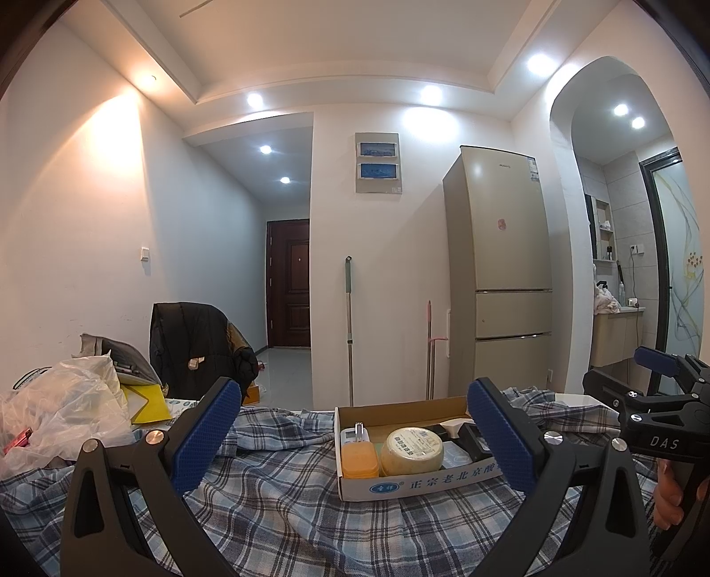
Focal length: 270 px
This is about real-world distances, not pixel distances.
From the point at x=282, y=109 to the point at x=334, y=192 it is 36.6 inches.
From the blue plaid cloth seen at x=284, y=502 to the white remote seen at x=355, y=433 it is 6.5 inches.
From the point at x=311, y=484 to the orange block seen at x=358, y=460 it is 2.7 inches.
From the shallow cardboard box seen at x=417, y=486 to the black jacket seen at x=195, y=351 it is 55.6 inches.
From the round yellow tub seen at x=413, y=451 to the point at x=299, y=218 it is 178.3 inches.
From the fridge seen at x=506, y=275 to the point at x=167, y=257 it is 96.2 inches.
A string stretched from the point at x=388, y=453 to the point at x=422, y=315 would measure 61.7 inches.
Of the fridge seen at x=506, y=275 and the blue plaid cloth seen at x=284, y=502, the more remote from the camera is the fridge.
